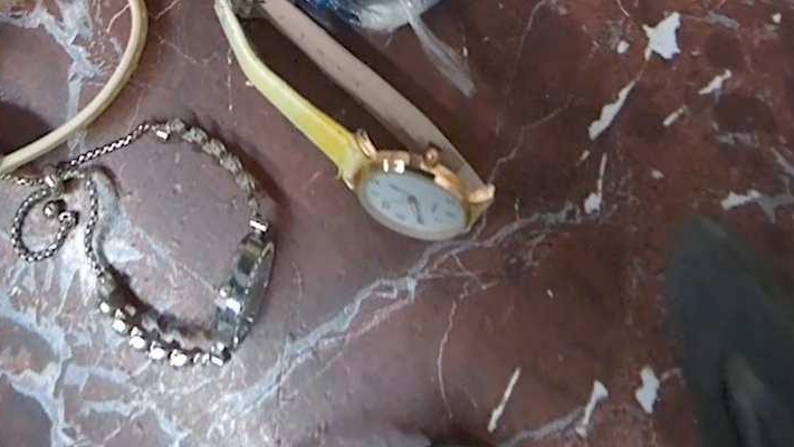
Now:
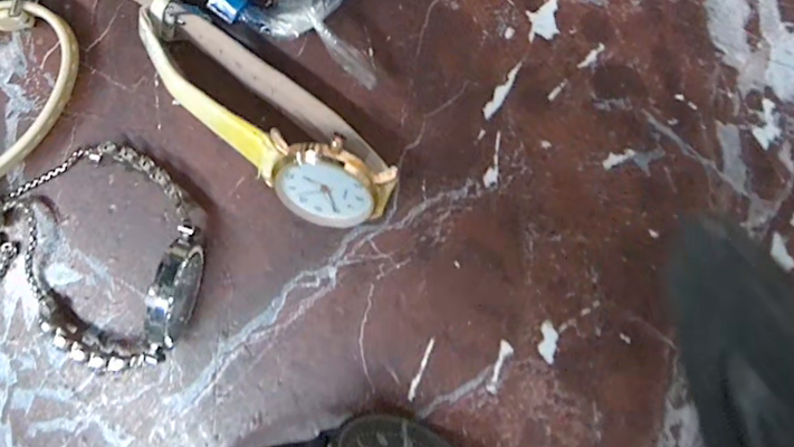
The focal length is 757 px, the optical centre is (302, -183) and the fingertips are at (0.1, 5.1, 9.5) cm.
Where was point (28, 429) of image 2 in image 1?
[81, 407]
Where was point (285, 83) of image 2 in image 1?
[372, 78]
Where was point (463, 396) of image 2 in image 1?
[549, 434]
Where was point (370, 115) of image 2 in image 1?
[463, 122]
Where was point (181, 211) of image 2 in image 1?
[253, 203]
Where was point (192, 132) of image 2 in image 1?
[266, 117]
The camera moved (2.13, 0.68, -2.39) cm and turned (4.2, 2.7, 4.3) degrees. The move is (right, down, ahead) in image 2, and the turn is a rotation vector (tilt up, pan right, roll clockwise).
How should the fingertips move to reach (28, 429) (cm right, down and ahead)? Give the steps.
In image 1: (81, 407)
Lens distortion: small
Corrected for the turn = (81, 407) rotated by (-4.2, -2.7, -4.3) degrees = (77, 529)
Disparity in y = 529 − 429 = 100 px
Pixels from centre = 529 − (-183) = 712 px
Depth = (focal length × move down − pixels from centre × move ahead) ÷ disparity = (757 × 0.68 − 712 × (-2.39)) ÷ 100 = (514.76 − (-1701.68)) ÷ 100 = 2216.44 ÷ 100 = 22.2 cm
Right of the camera ≈ -8.0 cm
Down from the camera ≈ 16.8 cm
From the fingertips = (right, down, depth) − fingertips = (-8.0, 16.8, 22.2) − (0.1, 5.1, 9.5) = (-8.1, 11.7, 12.7) cm
Between the fingers? no
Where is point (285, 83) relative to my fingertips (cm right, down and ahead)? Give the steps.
In image 1: (372, 78)
Lens distortion: small
Corrected for the turn = (372, 78) rotated by (-4.2, -2.7, -4.3) degrees = (360, 136)
Disparity in x = 360 − 285 = 75 px
Pixels from centre = 360 − 302 = 58 px
Depth = (focal length × move right − pixels from centre × move ahead) ÷ disparity = (757 × 2.13 − 58 × (-2.39)) ÷ 75 = (1612.41 − (-138.62)) ÷ 75 = 1751.03 ÷ 75 = 23.3 cm
Right of the camera ≈ -0.5 cm
Down from the camera ≈ 7.6 cm
From the fingertips = (right, down, depth) − fingertips = (-0.5, 7.6, 23.3) − (0.1, 5.1, 9.5) = (-0.6, 2.5, 13.8) cm
Between the fingers? no
